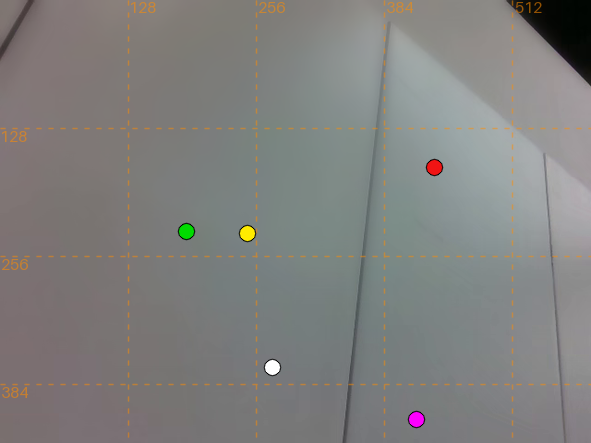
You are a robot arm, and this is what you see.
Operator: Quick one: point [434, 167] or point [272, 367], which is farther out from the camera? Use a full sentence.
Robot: In terms of distance to the camera, between point [272, 367] and point [434, 167] the larger belongs to point [434, 167].
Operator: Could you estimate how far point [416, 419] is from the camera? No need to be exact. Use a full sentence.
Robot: The distance from the camera to point [416, 419] is 0.58 m.
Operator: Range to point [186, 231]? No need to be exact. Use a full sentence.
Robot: The camera is separated from point [186, 231] by 0.48 m.
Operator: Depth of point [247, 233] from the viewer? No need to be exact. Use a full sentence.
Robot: In camera coordinates, point [247, 233] has a depth of 0.52 m.
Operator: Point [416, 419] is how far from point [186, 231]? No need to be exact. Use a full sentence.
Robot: A string stretched from point [186, 231] to point [416, 419] would measure 0.31 m.
